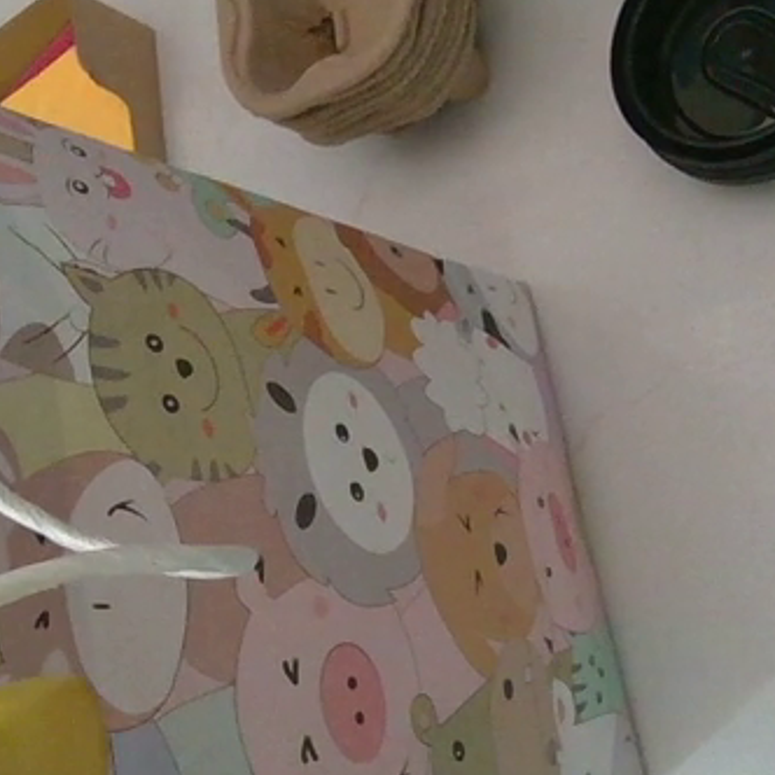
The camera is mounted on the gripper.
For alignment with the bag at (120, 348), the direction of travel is left.
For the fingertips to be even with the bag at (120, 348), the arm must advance 11 centimetres.
